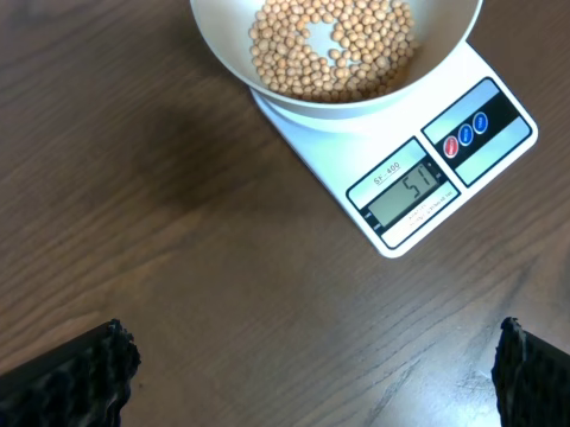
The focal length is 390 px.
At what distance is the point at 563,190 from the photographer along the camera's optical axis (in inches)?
11.16

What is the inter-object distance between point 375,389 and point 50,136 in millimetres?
331

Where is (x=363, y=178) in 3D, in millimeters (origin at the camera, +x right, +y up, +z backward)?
(58, 26, -280)

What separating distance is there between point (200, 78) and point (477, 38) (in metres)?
0.235

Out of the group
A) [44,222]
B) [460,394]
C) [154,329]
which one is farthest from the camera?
[44,222]

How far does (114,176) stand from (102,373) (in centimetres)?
26.2

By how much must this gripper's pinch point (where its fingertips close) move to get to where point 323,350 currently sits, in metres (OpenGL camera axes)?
(0.022, -0.070, -0.194)

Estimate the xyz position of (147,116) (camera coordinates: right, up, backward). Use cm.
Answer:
(-11.3, 8.0, -32.9)

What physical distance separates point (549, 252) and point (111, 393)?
0.307 metres

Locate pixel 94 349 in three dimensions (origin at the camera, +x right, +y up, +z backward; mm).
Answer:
(-41, -30, -87)

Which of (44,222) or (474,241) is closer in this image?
(474,241)

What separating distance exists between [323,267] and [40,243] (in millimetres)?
227

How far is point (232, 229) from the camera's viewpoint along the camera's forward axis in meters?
0.308

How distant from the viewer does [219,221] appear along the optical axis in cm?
31.0

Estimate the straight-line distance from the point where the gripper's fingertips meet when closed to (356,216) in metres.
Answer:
0.192

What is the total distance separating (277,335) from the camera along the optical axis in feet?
0.965

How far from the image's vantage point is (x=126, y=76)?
336 millimetres

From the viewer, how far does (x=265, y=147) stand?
12.38 inches

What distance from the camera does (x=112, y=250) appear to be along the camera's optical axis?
0.317 meters

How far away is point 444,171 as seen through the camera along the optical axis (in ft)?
0.913

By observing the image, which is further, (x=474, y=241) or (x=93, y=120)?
(x=93, y=120)

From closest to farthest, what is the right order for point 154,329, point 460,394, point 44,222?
point 460,394 → point 154,329 → point 44,222

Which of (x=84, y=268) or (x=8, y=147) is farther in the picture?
(x=8, y=147)

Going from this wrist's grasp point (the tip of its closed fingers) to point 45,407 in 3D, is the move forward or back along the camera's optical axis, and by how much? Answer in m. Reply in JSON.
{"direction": "back", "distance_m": 0.022}

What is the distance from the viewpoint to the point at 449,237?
0.289m

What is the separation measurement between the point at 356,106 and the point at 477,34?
0.186 m

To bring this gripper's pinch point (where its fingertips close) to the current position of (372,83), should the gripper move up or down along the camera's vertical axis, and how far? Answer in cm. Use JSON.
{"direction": "up", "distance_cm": 12.5}
